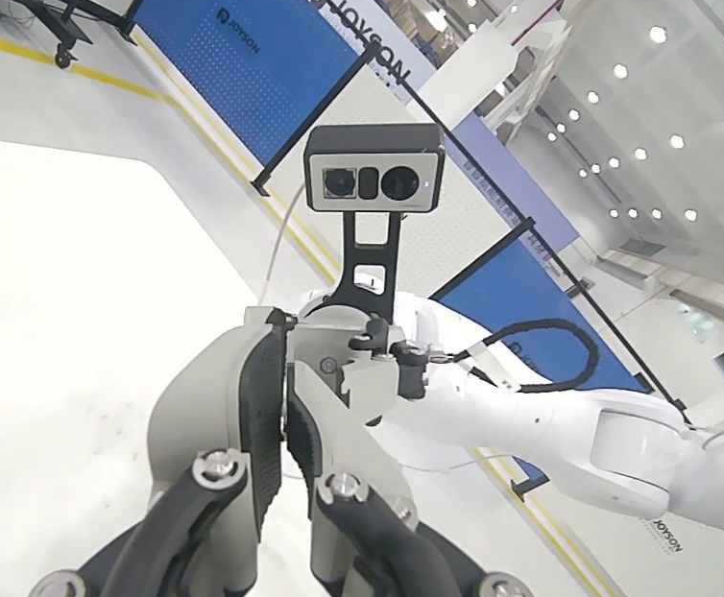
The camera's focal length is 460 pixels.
The distance between the camera and the point at x=413, y=233 comes out to 3.12 m.
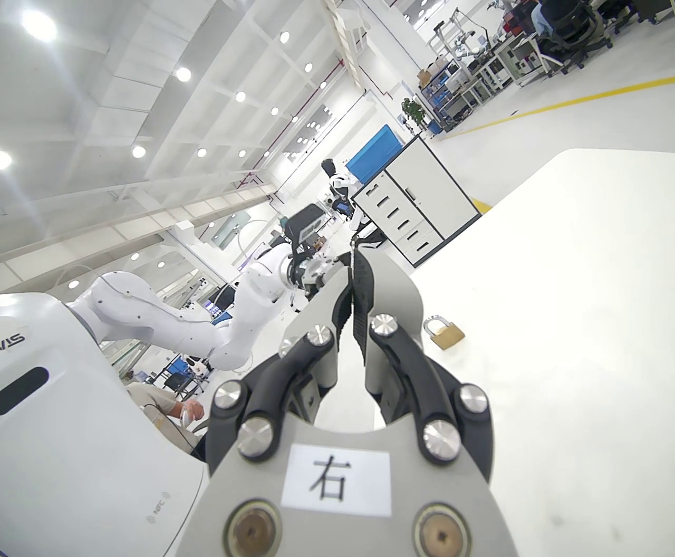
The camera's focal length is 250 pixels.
The distance between the camera and the point at x=443, y=225 comes out to 2.10 m.
